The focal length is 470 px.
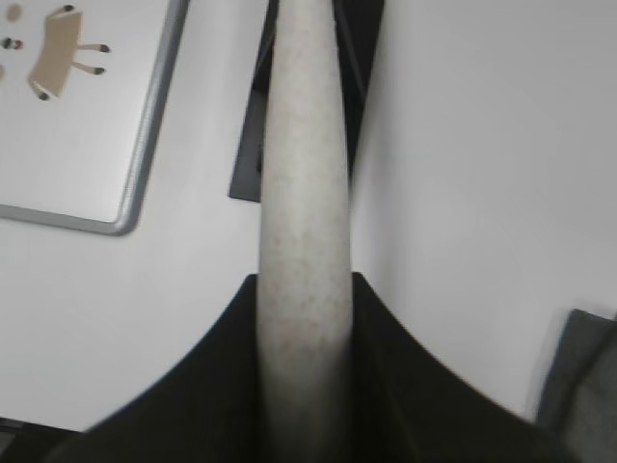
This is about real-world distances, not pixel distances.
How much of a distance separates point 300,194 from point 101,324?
257mm

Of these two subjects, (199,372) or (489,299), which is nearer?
(199,372)

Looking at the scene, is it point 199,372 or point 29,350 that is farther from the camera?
point 29,350

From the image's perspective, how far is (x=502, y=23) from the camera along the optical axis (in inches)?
13.27

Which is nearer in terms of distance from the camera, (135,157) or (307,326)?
(307,326)

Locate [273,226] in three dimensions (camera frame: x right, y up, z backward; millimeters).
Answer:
(-8, -3, -98)

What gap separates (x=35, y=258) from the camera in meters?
0.308

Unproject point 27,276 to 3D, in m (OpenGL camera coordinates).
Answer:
(-0.182, -0.040, -0.307)

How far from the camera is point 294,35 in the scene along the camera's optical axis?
10.9 centimetres

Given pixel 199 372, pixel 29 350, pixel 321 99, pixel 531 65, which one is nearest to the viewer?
pixel 199 372

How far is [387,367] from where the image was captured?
77 mm

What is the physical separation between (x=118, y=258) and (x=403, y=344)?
0.266m

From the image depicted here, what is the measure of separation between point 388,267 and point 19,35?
0.292 meters

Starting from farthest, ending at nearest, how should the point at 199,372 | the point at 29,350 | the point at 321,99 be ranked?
1. the point at 29,350
2. the point at 321,99
3. the point at 199,372

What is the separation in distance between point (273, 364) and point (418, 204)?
24.5 cm

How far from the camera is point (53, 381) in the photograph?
30.0 cm

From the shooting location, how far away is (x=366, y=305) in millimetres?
103

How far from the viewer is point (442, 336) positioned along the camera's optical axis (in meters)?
0.313

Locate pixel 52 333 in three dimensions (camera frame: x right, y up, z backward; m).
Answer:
(-0.164, -0.076, -0.304)

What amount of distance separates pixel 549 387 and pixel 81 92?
0.361 metres

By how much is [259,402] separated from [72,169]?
269mm

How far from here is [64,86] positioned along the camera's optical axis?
1.038ft

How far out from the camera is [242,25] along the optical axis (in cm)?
33.1
